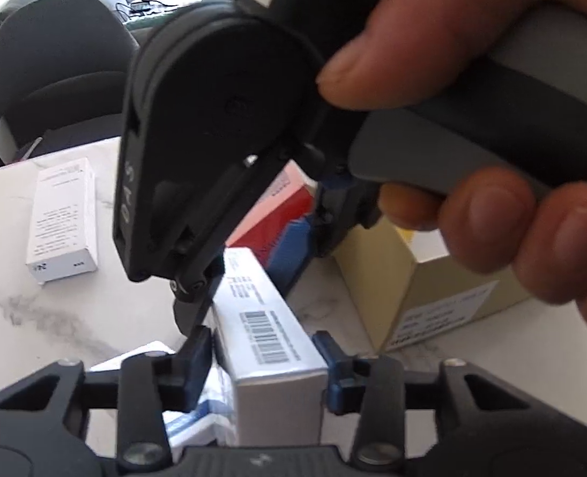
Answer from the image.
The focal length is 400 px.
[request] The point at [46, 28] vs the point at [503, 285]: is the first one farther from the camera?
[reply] yes
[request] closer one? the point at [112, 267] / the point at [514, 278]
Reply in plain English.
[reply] Of the point at [112, 267] and the point at [514, 278], the camera is closer to the point at [514, 278].
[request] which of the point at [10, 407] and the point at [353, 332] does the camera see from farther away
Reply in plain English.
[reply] Measured from the camera, the farther of the point at [10, 407] and the point at [353, 332] is the point at [353, 332].
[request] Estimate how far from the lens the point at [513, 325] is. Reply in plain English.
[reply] Along the camera's viewing axis, the point at [513, 325] is 308mm out.
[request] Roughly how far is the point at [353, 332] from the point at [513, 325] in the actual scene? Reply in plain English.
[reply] The point at [513, 325] lies at a distance from the point at [353, 332] of about 148mm.
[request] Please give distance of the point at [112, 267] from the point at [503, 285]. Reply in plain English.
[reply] The actual distance between the point at [112, 267] and the point at [503, 285] is close to 325mm.
